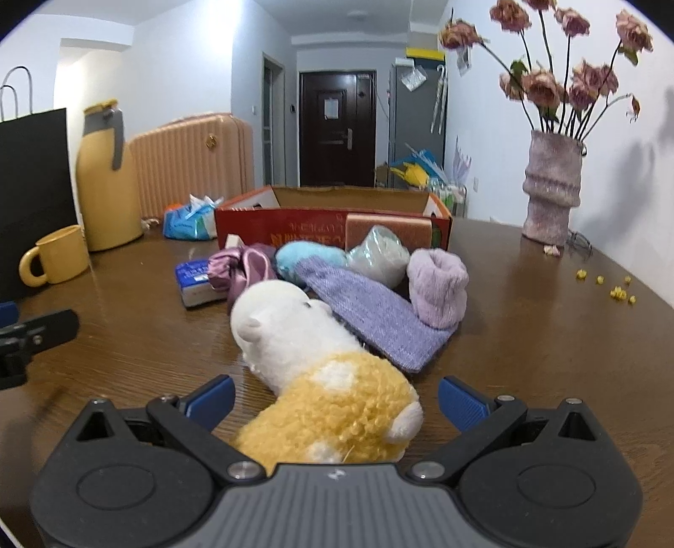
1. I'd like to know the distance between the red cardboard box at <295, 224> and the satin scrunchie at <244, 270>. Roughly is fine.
The segment joining the red cardboard box at <295, 224> and the satin scrunchie at <244, 270> has a length of 146 mm.
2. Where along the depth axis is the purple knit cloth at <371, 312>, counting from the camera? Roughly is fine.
The distance between the lens and the purple knit cloth at <371, 312> is 238 mm.
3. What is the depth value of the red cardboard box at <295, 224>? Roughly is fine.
The red cardboard box at <295, 224> lies at roughly 399 mm from the camera.
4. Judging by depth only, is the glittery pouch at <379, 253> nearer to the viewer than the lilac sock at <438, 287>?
no
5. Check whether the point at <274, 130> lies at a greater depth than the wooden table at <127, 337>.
yes
